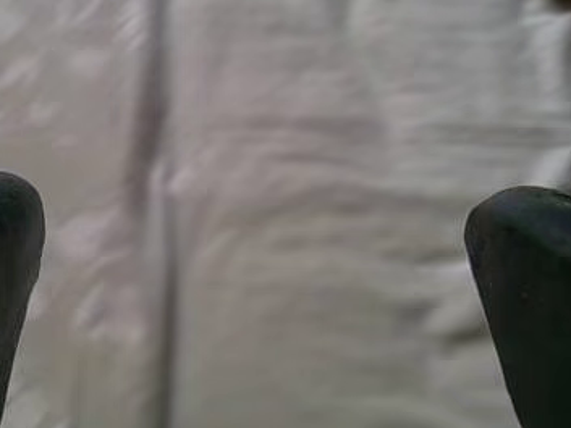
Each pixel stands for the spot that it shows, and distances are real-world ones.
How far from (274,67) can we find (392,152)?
105 millimetres

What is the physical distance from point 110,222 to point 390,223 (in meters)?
0.173

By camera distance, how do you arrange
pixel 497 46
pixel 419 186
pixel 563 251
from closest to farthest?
pixel 563 251
pixel 419 186
pixel 497 46

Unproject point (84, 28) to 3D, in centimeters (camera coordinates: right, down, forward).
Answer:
(-14.8, -13.7, 46.1)

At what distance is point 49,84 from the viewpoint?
43.5cm

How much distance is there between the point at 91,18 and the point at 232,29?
0.106 m

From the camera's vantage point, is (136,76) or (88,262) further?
(136,76)

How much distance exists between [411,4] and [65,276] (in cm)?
34.0

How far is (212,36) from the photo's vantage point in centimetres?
47.5

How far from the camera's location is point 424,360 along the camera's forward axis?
37.4 centimetres

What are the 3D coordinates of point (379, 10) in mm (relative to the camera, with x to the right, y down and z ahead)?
(72, -159, 512)

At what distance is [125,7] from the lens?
475 millimetres

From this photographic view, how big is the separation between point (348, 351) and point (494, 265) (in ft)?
0.918

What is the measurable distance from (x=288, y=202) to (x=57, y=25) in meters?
0.220

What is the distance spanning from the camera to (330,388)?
0.359m

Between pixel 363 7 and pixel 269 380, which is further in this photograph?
pixel 363 7

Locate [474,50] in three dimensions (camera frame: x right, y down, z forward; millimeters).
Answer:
(141, -123, 504)

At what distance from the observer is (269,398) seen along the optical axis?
35.2 centimetres

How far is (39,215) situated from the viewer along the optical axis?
0.333 feet

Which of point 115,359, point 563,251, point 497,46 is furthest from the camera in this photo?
point 497,46

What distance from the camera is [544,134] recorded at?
0.469 metres

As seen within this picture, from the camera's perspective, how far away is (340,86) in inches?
18.48

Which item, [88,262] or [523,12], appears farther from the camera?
[523,12]
